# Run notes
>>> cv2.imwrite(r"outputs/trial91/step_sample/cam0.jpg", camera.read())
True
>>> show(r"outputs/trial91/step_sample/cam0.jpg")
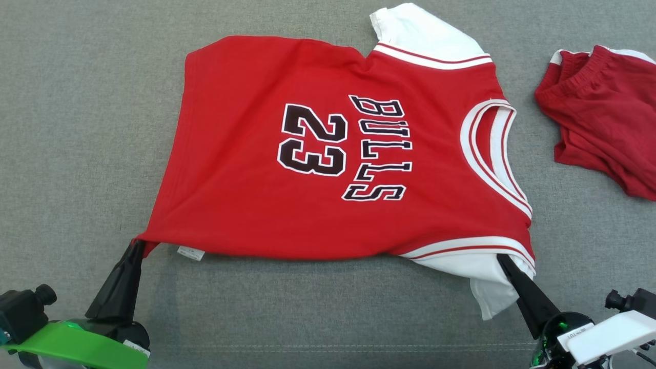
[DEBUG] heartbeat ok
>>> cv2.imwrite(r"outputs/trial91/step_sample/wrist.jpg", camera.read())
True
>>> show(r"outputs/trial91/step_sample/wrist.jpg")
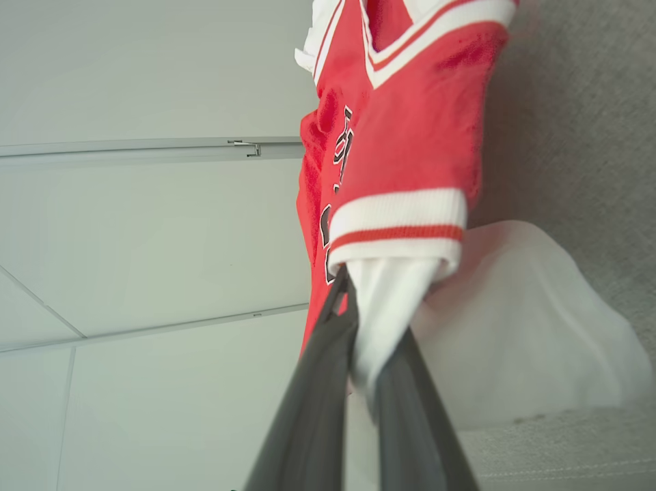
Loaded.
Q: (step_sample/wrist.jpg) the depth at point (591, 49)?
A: about 3.7in
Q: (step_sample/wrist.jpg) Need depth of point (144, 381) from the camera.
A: about 49.8in
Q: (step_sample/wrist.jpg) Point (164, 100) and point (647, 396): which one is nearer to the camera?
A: point (647, 396)
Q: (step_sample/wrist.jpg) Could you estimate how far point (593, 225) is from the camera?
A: about 4.3in
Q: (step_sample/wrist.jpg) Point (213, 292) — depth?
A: about 51.8in
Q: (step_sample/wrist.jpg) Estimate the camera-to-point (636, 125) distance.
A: about 3.5in
